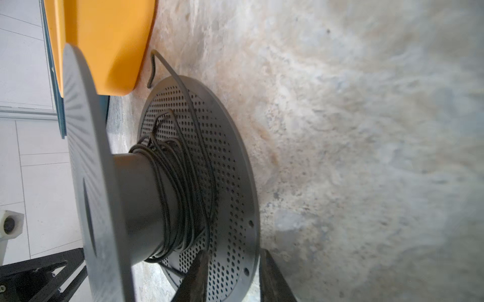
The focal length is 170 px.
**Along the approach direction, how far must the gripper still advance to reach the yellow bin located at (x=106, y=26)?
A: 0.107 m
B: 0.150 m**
A

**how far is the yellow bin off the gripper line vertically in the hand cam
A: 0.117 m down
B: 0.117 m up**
B

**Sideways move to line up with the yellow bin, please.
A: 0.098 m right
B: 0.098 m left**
B

